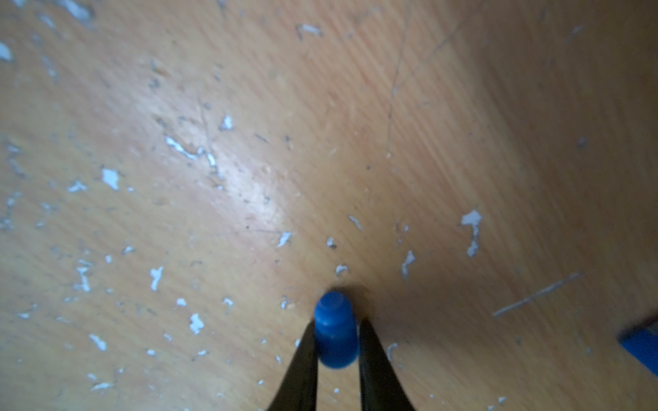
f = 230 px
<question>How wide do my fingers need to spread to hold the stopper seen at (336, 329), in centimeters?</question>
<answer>1.5 cm</answer>
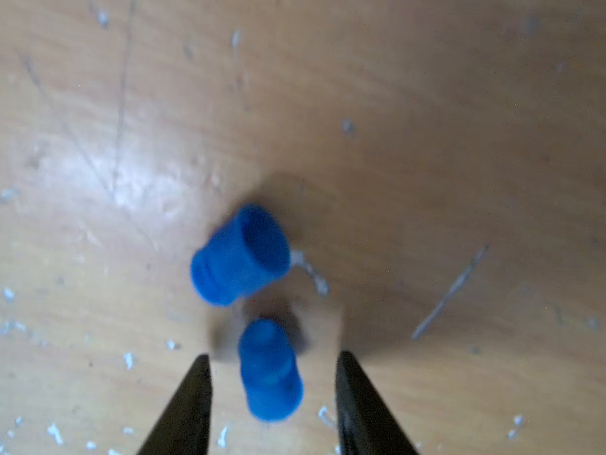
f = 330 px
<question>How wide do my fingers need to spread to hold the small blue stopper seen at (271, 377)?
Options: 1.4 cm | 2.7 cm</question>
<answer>1.4 cm</answer>
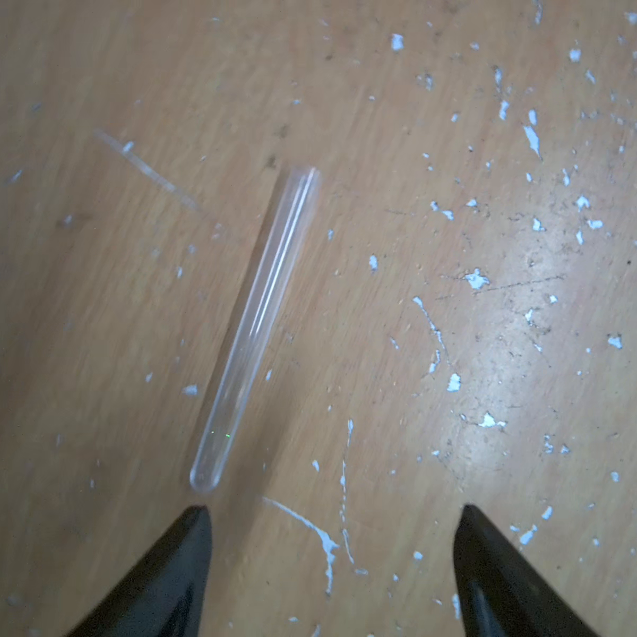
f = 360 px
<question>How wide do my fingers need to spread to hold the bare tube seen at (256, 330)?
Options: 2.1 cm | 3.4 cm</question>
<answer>2.1 cm</answer>
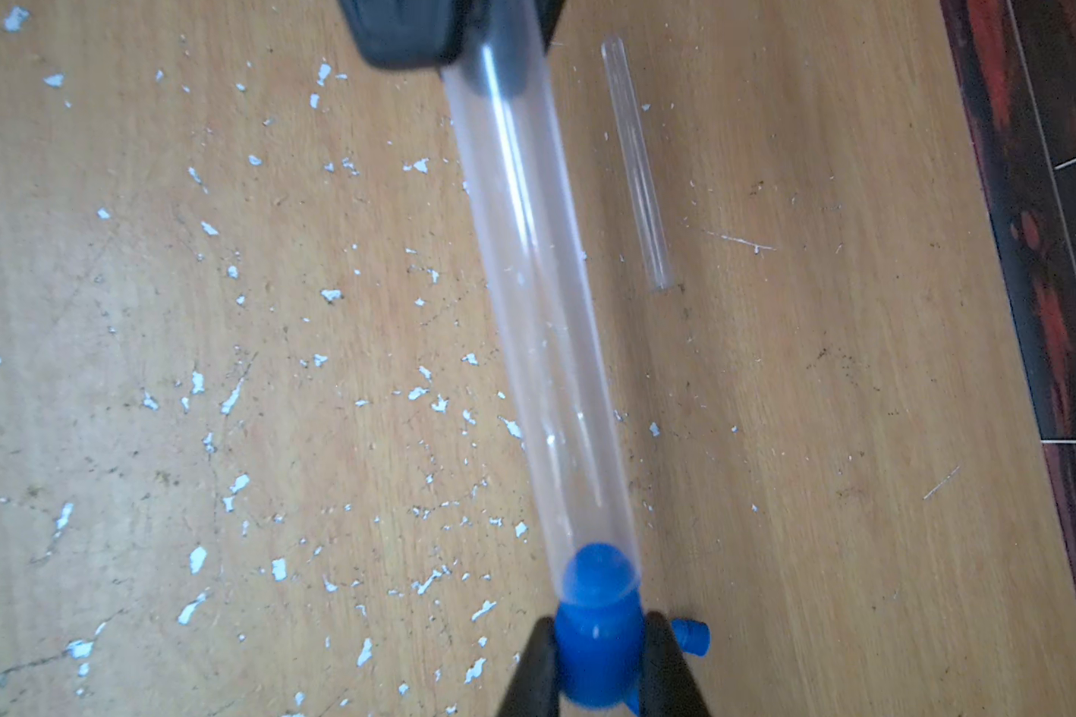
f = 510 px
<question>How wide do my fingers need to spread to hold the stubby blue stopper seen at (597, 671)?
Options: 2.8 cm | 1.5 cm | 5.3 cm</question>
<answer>1.5 cm</answer>
